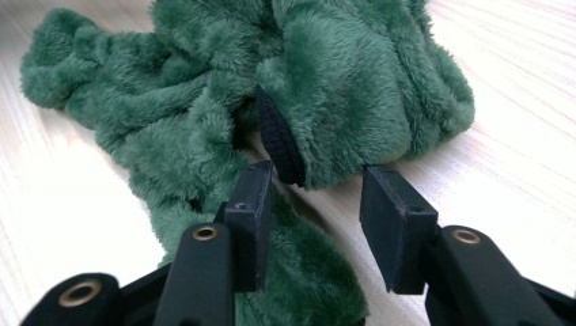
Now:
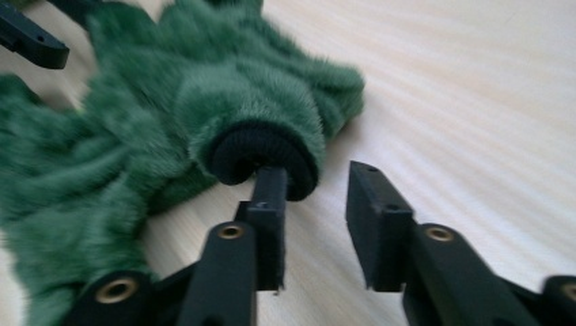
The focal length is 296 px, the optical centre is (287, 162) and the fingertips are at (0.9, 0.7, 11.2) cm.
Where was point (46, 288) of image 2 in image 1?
[164, 199]
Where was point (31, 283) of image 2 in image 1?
[150, 194]
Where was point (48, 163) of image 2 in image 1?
[139, 80]
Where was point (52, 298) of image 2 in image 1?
[174, 208]
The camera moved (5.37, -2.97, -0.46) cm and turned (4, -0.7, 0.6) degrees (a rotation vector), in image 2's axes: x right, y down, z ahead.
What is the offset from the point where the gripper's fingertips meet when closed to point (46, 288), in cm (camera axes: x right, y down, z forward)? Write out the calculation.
Same point in image 1: (164, 199)
Lens distortion: small
Corrected for the turn = (164, 199) rotated by (-4, 0.7, -0.6) degrees = (167, 221)
Disparity in x = 167 - 46 = 121 px
Pixels from centre = 167 - 287 = -120 px
Depth = (focal length * move right - pixels from centre * move ahead) / disparity = (296 * 5.37 - (-120) * (-0.46)) / 121 = (1589.52 - 55.2) / 121 = 1534.32 / 121 = 12.7 cm
Right of the camera = (x - centre x) * depth / focal length = (46 - 287) * 12.7 / 296 = -10.3 cm
Down from the camera = (y - centre y) * depth / focal length = (288 - 162) * 12.7 / 296 = 5.4 cm
From the fingertips = (right, down, depth) - fingertips = (-10.3, 5.4, 12.7) - (0.9, 0.7, 11.2) = (-11.2, 4.7, 1.5) cm
Is that point where the fingertips would close? no
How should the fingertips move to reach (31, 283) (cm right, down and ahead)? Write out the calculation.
Same point in image 1: (150, 194)
Lens distortion: small
Corrected for the turn = (150, 194) rotated by (-4, 0.7, -0.6) degrees = (153, 216)
Disparity in x = 153 - 31 = 122 px
Pixels from centre = 153 - 287 = -134 px
Depth = (focal length * move right - pixels from centre * move ahead) / disparity = (296 * 5.37 - (-134) * (-0.46)) / 122 = (1589.52 - 61.64) / 122 = 1527.88 / 122 = 12.5 cm
Right of the camera = (x - centre x) * depth / focal length = (31 - 287) * 12.5 / 296 = -10.8 cm
Down from the camera = (y - centre y) * depth / focal length = (283 - 162) * 12.5 / 296 = 5.1 cm
From the fingertips = (right, down, depth) - fingertips = (-10.8, 5.1, 12.5) - (0.9, 0.7, 11.2) = (-11.7, 4.4, 1.3) cm
Is that point where the fingertips would close? no
